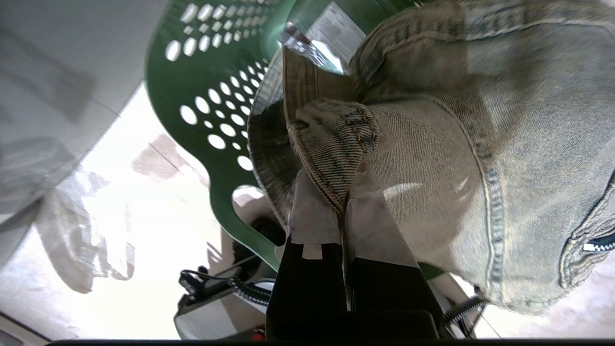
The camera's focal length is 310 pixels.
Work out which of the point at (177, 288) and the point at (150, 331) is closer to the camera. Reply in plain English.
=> Looking at the point at (177, 288) and the point at (150, 331), what sits nearer the lens is the point at (177, 288).
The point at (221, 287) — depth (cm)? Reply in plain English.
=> The distance from the camera to the point at (221, 287) is 58.4 centimeters.
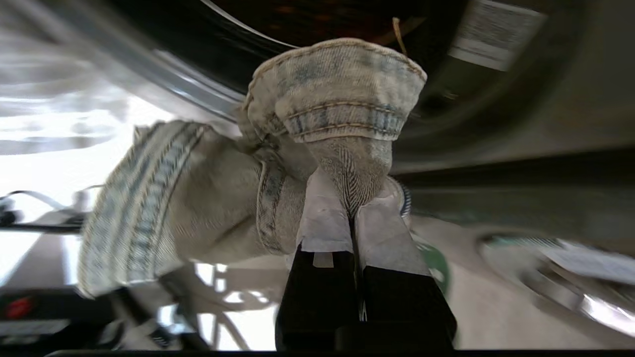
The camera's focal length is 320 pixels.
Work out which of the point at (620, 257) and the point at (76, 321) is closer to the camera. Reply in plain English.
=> Looking at the point at (620, 257) and the point at (76, 321), what sits nearer the lens is the point at (620, 257).
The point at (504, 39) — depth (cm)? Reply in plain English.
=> The distance from the camera to the point at (504, 39) is 21.3 centimeters.
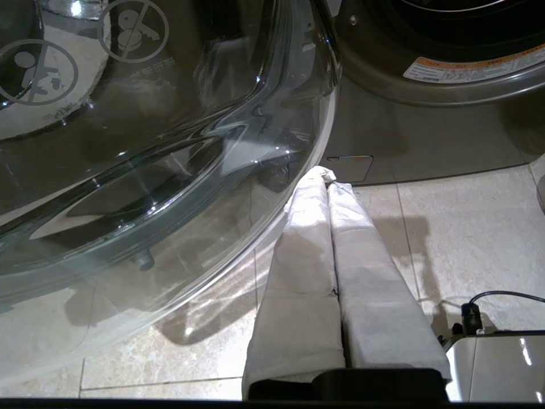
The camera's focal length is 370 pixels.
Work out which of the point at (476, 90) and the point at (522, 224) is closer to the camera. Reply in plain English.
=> Looking at the point at (476, 90) and the point at (522, 224), what sits nearer the lens is the point at (476, 90).
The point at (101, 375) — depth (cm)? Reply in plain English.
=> The distance from the camera to the point at (101, 375) is 69.4 centimeters.
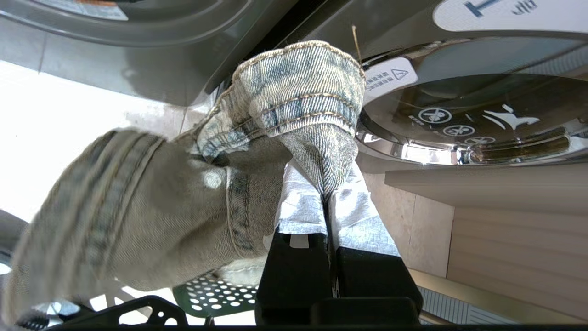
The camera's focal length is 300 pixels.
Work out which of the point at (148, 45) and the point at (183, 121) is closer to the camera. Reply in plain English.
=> Looking at the point at (148, 45) and the point at (183, 121), what sits nearer the lens is the point at (148, 45).
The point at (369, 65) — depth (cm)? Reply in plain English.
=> The distance from the camera to the point at (369, 65) is 39.8 centimeters.
